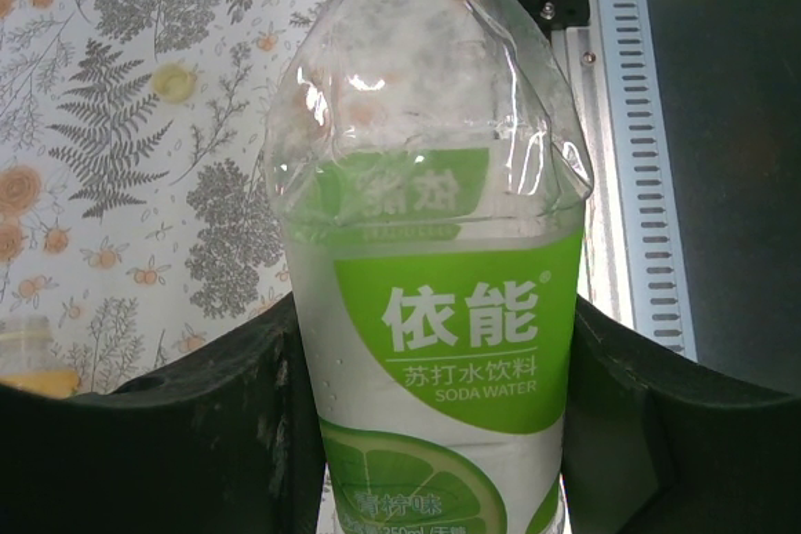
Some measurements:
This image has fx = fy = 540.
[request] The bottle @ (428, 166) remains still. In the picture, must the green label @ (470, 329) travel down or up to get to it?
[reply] Up
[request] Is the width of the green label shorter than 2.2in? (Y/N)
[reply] Y
